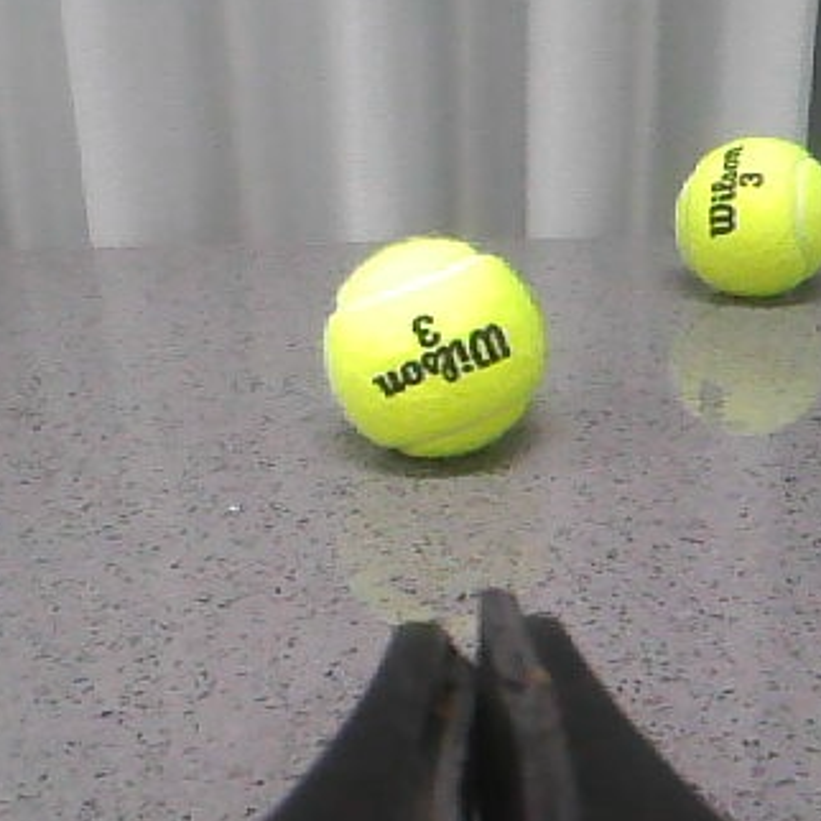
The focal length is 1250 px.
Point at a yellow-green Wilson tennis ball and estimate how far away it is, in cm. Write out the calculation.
Location: (437, 345)
Edges: (322, 348), (544, 348)
Size in the image = 544 - 322 = 222 px
Actual size ≈ 6.3 cm
Distance from the camera = focal length · actual size / size in the image = 1250 · 6.3 / 222 = 35.5 cm
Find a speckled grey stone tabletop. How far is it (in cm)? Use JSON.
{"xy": [14, 631], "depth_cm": 28.9}
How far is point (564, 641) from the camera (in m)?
0.107
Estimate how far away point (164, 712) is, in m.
0.259
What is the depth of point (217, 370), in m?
0.448
